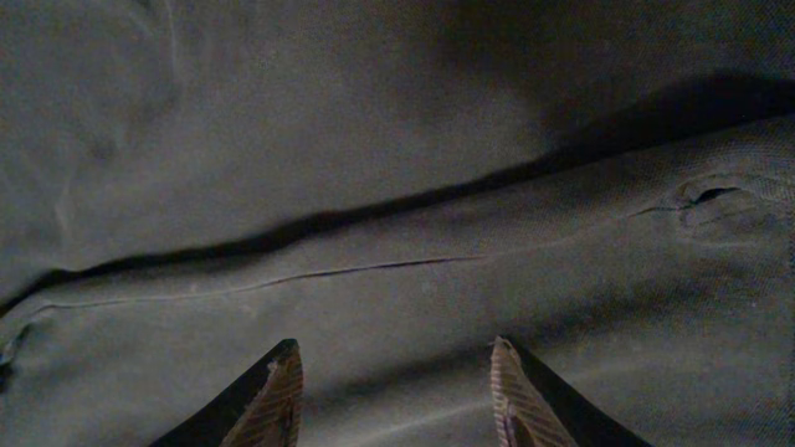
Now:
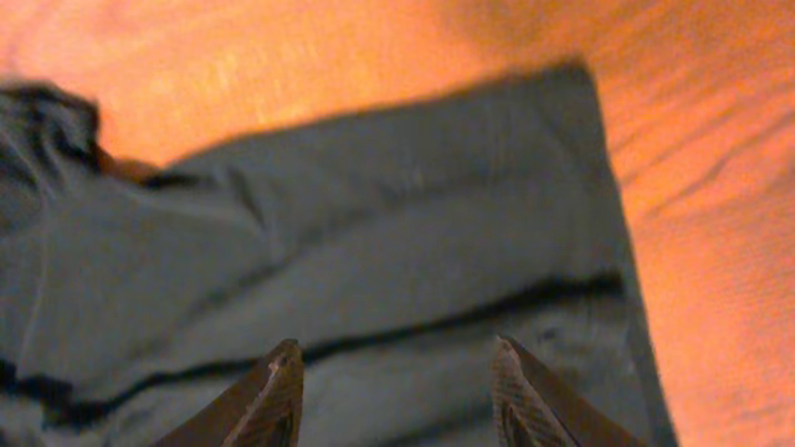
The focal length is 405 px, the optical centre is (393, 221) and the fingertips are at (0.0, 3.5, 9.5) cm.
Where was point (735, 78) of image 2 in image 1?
out of view
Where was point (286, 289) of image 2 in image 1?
[203, 135]
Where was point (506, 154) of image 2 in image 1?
out of view
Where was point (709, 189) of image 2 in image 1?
out of view
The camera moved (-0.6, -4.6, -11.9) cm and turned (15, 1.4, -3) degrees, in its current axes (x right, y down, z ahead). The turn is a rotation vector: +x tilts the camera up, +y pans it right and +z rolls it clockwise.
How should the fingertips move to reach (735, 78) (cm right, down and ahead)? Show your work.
In image 1: out of view, so can't triangulate
Estimated depth ≈ 22.1 cm
Right of the camera ≈ 18.9 cm
Down from the camera ≈ -7.9 cm
Offset = (right, down, depth) − fingertips = (18.9, -7.9, 22.1) − (0.0, 3.5, 9.5) = (18.9, -11.4, 12.6) cm
Between the fingers? no
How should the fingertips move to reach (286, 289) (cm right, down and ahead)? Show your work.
In image 1: (203, 135)
Lens distortion: small
Without the rotation = (203, 135) rotated by (-15, -1.4, 3) degrees = (197, 232)
Disparity in x = 197 − 286 = -89 px
Pixels from centre = 197 − 393 = -196 px
Depth = (focal length × move right − pixels from centre × move ahead) / disparity = (405 × (-0.6) − (-196) × (-11.9)) / (-89) = (-243 − 2332.4) / (-89) = -2575.4 / (-89) = 28.9 cm
Right of the camera = (x − centre x) × depth / focal length = (286 − 393) × 28.9 / 405 = -7.6 cm
Down from the camera = (y − centre y) × depth / focal length = (289 − 221) × 28.9 / 405 = 4.9 cm
Offset = (right, down, depth) − fingertips = (-7.6, 4.9, 28.9) − (0.0, 3.5, 9.5) = (-7.6, 1.4, 19.4) cm
Between the fingers? no
